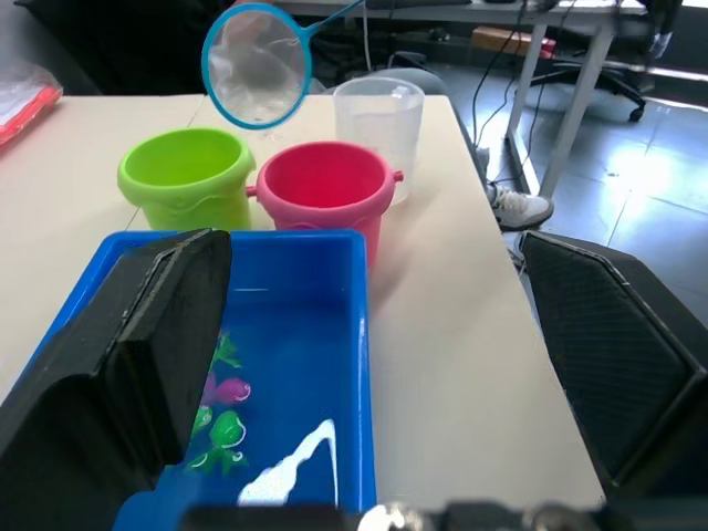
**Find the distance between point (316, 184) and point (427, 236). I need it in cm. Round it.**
About 13cm apart.

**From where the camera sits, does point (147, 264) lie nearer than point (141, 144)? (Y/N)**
Y

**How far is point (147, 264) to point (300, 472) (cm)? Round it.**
Roughly 22cm in a straight line.

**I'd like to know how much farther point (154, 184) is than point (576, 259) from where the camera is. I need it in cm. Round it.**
Roughly 32cm farther from the camera.

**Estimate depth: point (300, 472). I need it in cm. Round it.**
It's 25cm away.

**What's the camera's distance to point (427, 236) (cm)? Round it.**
Somewhere near 46cm.

